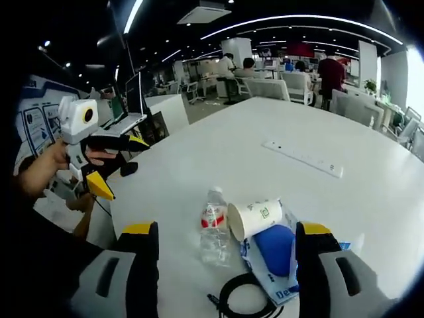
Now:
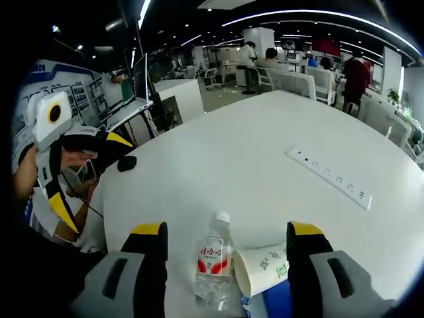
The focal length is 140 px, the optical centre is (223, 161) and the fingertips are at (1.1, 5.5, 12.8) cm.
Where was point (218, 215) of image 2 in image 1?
[212, 188]
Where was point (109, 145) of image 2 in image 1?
[130, 146]
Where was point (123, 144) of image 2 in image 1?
[142, 144]
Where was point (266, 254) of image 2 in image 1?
[251, 202]
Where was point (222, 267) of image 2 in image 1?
[220, 221]
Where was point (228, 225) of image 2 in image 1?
[220, 195]
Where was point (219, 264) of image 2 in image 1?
[218, 218]
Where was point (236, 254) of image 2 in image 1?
[230, 205]
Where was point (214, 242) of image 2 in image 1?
[212, 205]
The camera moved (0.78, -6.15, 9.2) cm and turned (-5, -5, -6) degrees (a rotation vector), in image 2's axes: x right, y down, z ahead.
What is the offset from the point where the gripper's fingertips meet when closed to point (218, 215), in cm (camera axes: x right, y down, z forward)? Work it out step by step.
Same point in image 1: (212, 188)
Lens distortion: too large to triangulate
Estimated depth: about 27.0 cm
Right of the camera: about -1.2 cm
Down from the camera: about 10.9 cm
From the fingertips = (right, down, depth) - fingertips = (-1.2, 10.9, 27.0) - (1.1, 5.5, 12.8) = (-2.3, 5.4, 14.2) cm
Between the fingers? no
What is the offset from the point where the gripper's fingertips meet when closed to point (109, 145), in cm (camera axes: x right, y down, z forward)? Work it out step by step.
Same point in image 1: (130, 146)
Lens distortion: too large to triangulate
Estimated depth: about 16.4 cm
Right of the camera: about -17.9 cm
Down from the camera: about -2.6 cm
From the fingertips = (right, down, depth) - fingertips = (-17.9, -2.6, 16.4) - (1.1, 5.5, 12.8) = (-19.0, -8.1, 3.6) cm
Between the fingers? no
